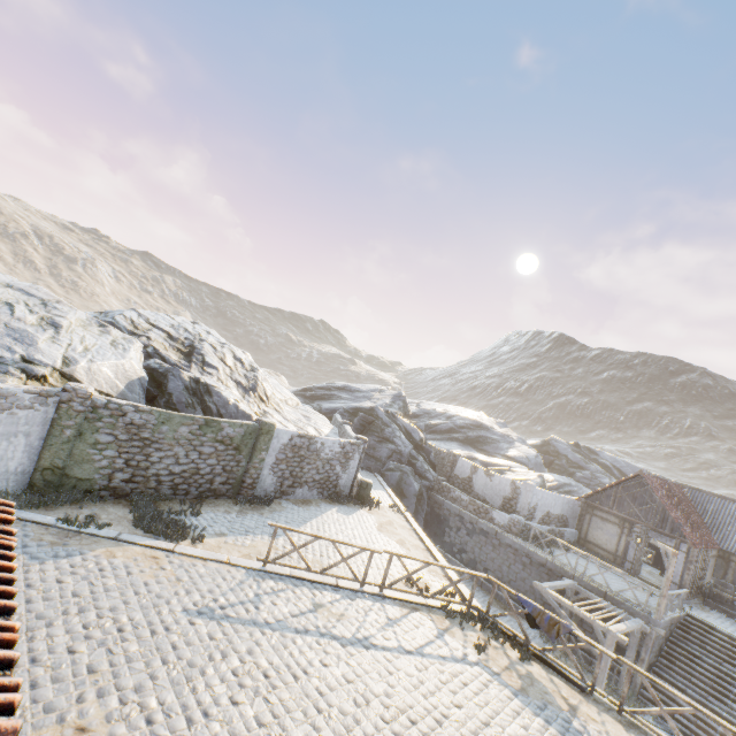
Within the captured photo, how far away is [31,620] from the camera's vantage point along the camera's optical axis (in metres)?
6.44

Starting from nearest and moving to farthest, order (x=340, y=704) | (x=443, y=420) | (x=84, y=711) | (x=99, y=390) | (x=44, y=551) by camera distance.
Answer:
(x=84, y=711)
(x=340, y=704)
(x=44, y=551)
(x=99, y=390)
(x=443, y=420)

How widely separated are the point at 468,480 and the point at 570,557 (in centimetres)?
731

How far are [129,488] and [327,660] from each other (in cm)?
829

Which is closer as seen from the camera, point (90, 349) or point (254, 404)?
point (90, 349)

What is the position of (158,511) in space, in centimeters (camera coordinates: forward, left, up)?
(1109, 633, -432)

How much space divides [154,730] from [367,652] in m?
4.40

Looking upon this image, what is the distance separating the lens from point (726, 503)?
2397 cm

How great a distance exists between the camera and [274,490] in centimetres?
1570

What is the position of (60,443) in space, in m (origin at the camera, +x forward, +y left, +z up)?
(10.36, 8.66, -2.12)

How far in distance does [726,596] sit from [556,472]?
21749 mm

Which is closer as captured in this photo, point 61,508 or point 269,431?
point 61,508

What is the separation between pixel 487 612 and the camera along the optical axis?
11305 millimetres

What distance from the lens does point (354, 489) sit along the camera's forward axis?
65.2ft

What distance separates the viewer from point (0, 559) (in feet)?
11.0

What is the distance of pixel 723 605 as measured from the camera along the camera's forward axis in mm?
20422

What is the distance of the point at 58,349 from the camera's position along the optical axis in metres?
11.8

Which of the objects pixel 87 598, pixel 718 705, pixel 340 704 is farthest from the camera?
pixel 718 705

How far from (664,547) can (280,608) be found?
17.2 metres

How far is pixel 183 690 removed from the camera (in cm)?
604

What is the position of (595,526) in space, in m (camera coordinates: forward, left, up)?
(23.55, -14.53, -10.12)

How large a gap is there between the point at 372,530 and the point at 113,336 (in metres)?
13.4

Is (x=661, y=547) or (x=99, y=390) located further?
(x=661, y=547)
